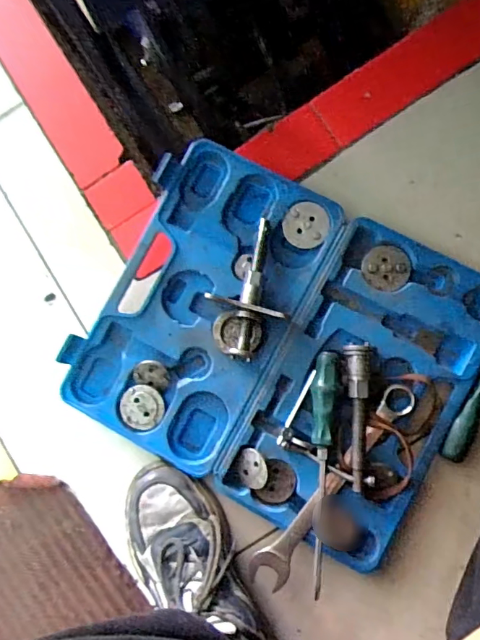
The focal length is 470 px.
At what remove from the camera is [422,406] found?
509mm

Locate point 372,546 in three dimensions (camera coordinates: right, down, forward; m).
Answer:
(0.139, 0.237, 0.490)

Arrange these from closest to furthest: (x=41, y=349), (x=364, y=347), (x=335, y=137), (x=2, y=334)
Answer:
(x=364, y=347)
(x=335, y=137)
(x=2, y=334)
(x=41, y=349)

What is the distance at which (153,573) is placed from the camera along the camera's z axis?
471 millimetres

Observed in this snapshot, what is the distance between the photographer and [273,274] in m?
0.53

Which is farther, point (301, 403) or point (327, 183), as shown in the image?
point (327, 183)

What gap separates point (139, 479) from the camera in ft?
1.66

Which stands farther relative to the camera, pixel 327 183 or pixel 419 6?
pixel 419 6

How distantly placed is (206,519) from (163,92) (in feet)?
2.54

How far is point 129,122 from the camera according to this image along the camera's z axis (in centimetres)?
83.6

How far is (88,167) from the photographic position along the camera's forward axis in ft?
1.89

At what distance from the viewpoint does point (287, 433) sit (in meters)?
0.50

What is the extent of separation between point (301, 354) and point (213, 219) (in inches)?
7.32

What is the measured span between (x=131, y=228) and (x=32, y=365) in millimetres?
386

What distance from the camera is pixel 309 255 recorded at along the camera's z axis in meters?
0.53

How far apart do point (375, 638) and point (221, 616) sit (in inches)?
7.84

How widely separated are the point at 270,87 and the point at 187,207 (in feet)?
1.25

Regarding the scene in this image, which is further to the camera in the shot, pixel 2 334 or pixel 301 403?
pixel 2 334

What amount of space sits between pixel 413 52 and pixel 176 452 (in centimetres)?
54.0

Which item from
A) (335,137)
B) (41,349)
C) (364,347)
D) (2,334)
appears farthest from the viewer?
(41,349)

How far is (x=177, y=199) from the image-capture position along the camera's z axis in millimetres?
546

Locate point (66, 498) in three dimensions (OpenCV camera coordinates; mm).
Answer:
(-197, 203, 533)

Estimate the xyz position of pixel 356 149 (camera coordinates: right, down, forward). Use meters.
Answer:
(0.138, -0.202, 0.554)
